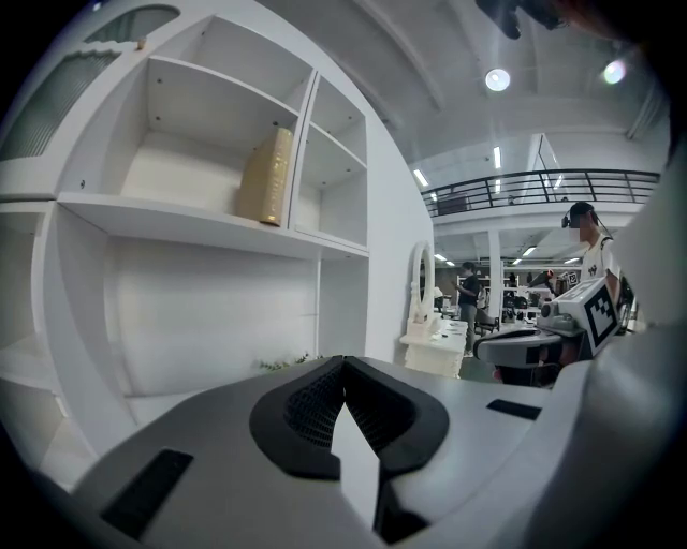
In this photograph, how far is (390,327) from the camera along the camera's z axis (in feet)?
3.594

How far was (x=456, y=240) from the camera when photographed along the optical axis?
3.786 meters

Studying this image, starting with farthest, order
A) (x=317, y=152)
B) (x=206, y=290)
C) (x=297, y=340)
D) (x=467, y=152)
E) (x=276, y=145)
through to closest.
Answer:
1. (x=467, y=152)
2. (x=297, y=340)
3. (x=317, y=152)
4. (x=206, y=290)
5. (x=276, y=145)

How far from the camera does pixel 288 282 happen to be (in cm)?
59.6

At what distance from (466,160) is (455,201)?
3.509ft

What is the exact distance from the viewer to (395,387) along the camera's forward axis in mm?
66

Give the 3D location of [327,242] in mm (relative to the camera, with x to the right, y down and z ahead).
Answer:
(-38, -81, 387)

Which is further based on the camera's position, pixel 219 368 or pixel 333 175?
pixel 333 175

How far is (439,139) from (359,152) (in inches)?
154.36

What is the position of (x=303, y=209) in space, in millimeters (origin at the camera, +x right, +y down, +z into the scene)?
(-161, -268, 612)

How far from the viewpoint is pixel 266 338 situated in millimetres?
528

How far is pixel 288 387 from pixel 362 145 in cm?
74.0

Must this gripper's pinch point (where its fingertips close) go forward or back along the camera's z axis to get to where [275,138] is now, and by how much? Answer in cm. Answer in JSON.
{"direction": "forward", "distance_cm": 15.8}

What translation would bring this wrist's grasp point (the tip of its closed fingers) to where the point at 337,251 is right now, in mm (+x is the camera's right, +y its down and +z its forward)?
(-25, -123, 340)

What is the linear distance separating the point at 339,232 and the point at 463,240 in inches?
178.18

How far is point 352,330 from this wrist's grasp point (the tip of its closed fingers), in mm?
460

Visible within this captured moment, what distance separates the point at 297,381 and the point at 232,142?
61.9 centimetres

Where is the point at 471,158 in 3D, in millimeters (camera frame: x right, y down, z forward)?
(3047, -2820, 2740)

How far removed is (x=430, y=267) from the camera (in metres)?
1.726

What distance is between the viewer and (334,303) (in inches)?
24.08

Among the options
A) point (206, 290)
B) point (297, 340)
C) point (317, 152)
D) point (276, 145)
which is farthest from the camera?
point (297, 340)

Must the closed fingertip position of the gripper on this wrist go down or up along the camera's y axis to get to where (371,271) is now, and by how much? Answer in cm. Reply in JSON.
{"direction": "up", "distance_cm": 6.8}

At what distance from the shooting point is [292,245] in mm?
380

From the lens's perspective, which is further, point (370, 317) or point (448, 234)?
point (448, 234)

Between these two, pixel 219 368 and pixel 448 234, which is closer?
pixel 219 368

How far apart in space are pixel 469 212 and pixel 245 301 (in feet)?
14.570

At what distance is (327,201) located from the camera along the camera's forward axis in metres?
0.642
